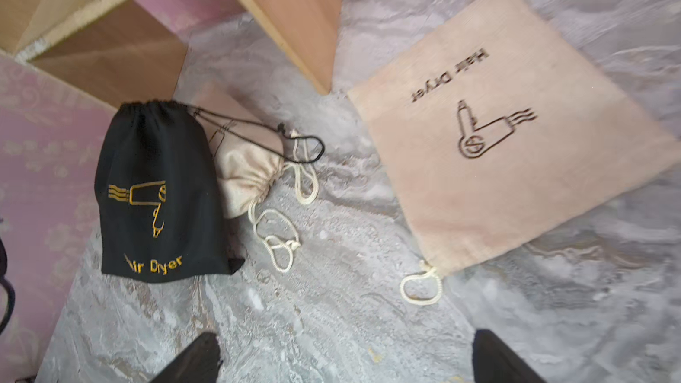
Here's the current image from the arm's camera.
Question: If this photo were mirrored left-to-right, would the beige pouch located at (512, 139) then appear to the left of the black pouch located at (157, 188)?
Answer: yes

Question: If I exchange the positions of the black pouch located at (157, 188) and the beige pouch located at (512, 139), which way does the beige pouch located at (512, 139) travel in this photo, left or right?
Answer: left

